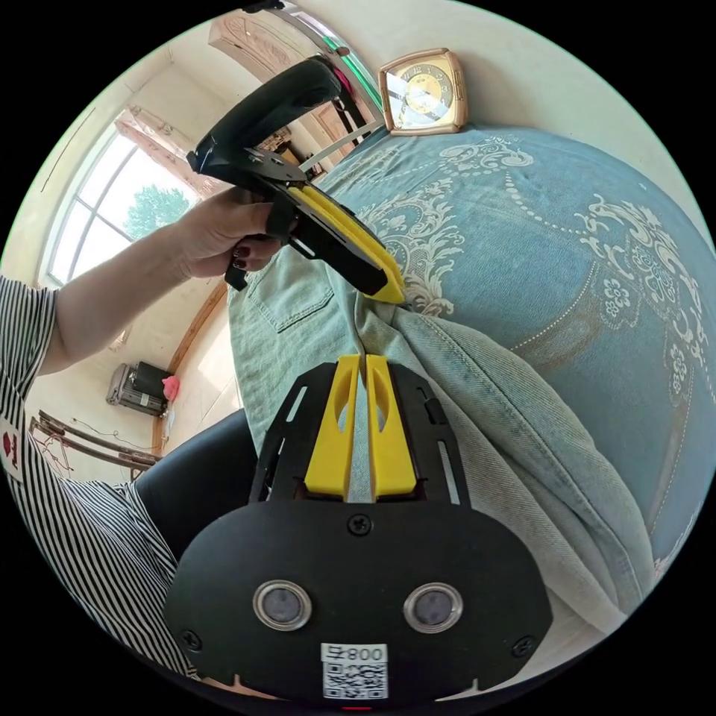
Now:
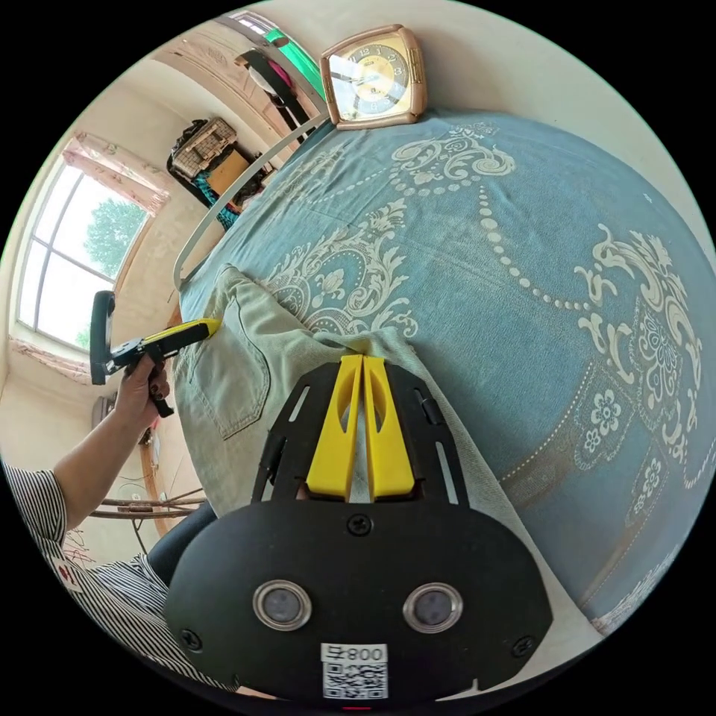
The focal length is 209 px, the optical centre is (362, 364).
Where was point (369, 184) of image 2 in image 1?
[422, 170]
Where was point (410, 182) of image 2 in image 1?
[455, 169]
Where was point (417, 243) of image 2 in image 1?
[461, 199]
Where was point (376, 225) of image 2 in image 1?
[429, 191]
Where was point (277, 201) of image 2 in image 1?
[340, 182]
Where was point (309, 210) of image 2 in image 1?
[372, 186]
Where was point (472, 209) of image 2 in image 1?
[500, 183]
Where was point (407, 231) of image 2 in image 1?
[453, 194]
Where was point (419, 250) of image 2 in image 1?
[463, 203]
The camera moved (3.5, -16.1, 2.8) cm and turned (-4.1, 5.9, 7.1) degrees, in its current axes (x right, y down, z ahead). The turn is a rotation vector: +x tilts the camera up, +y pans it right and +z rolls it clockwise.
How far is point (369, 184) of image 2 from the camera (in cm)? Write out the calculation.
Same point in image 1: (422, 170)
Lens distortion: too large to triangulate
Depth ≈ 30.2 cm
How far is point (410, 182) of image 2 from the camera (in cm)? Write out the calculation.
Same point in image 1: (455, 169)
Lens distortion: too large to triangulate
Depth ≈ 26.1 cm
